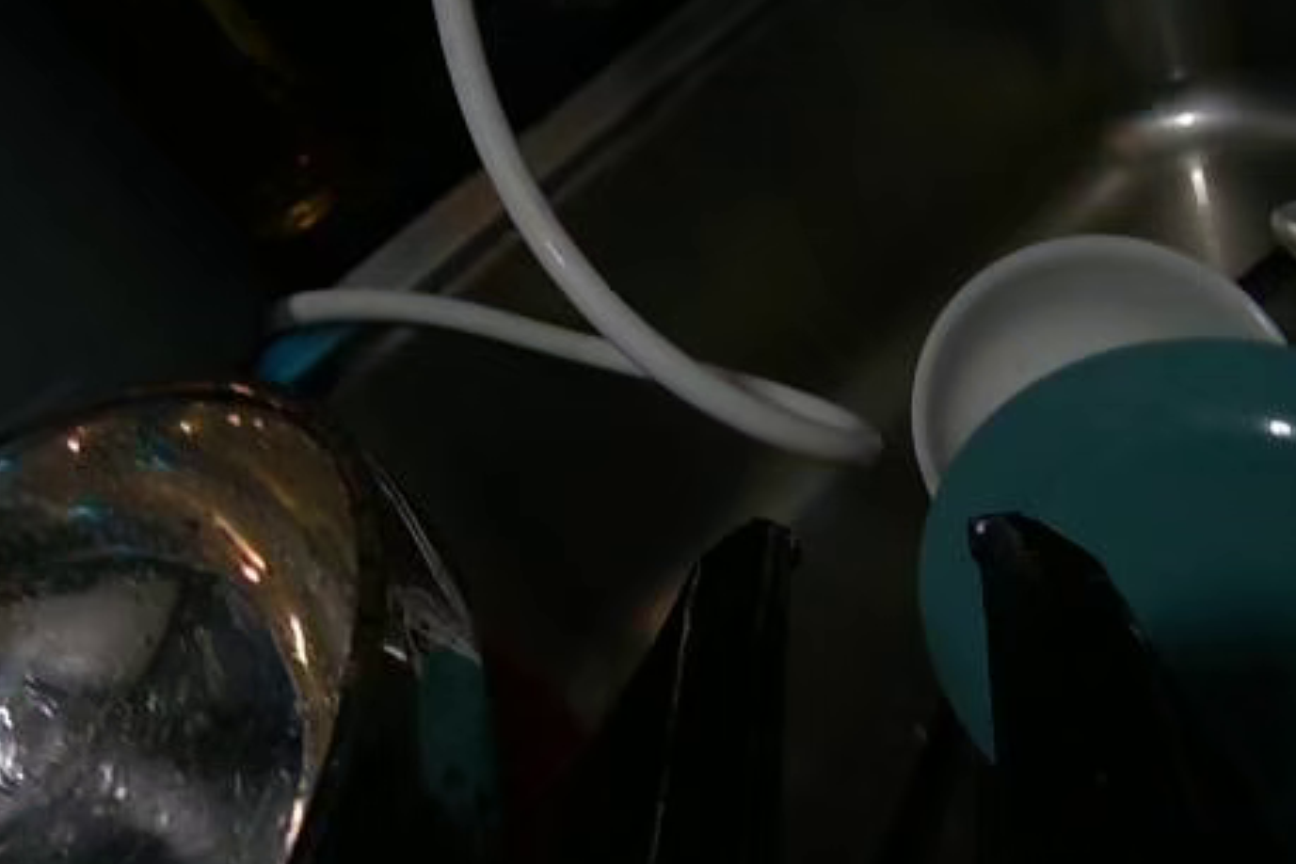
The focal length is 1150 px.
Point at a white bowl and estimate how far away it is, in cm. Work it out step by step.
Pixel: (1063, 300)
Edges: (913, 398), (1211, 269)
Apparent size = sqrt((1211 - 913)^2 + (398 - 269)^2) = 325 px
Actual size ≈ 13.1 cm
Depth = focal length * actual size / apparent size = 1150 * 13.1 / 325 = 46.4 cm
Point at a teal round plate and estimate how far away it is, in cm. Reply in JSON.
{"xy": [1252, 484], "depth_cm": 40.8}
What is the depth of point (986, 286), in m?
0.45
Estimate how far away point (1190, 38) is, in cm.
54.5
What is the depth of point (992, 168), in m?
0.53
